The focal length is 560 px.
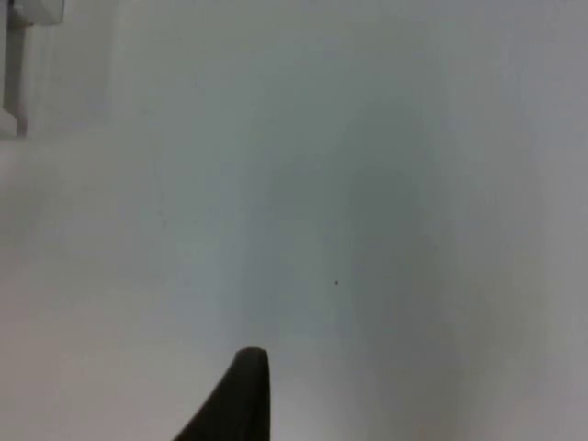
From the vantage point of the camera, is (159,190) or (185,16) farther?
(185,16)

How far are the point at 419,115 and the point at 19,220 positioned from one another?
0.845 feet

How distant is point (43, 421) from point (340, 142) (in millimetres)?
239

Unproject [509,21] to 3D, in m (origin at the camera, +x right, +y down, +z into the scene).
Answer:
(0.140, -0.139, 0.365)

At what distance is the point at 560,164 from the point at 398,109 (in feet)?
0.34

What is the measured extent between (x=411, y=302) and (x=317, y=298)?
54 millimetres

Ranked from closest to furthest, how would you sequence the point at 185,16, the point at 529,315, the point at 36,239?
the point at 529,315 → the point at 36,239 → the point at 185,16

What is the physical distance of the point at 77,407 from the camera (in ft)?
1.06

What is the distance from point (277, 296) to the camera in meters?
0.33

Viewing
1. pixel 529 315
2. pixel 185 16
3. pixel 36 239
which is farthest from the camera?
pixel 185 16

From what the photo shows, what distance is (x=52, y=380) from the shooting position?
1.070 feet

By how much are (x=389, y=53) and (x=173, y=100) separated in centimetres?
14.3

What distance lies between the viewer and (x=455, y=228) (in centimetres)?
33.4

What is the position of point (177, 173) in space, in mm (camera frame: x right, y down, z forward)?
(-72, -40, 353)

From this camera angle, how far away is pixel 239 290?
332 mm

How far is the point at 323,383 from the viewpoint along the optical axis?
0.32 meters

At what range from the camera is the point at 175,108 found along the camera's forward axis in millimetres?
363

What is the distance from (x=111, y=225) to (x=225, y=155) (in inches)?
3.25

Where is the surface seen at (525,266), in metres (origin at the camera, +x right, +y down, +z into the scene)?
(0.134, 0.018, 0.326)

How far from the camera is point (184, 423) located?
0.32m

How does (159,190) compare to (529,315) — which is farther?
(159,190)

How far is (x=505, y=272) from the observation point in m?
0.33

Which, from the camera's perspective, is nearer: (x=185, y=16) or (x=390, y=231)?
(x=390, y=231)
